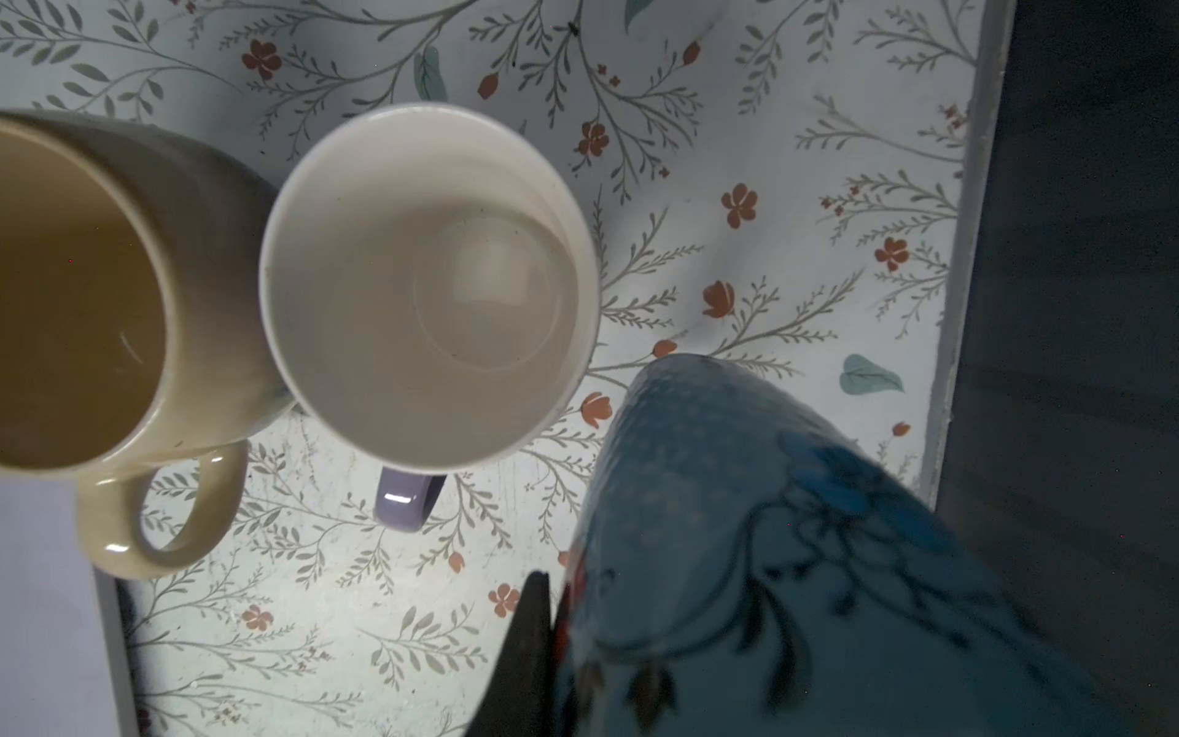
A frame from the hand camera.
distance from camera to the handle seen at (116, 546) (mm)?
Looks like 124 mm.
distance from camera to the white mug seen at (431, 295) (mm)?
Looks like 189 mm.
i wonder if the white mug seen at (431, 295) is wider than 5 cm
Yes
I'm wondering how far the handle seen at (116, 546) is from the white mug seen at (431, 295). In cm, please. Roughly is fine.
About 13 cm apart.
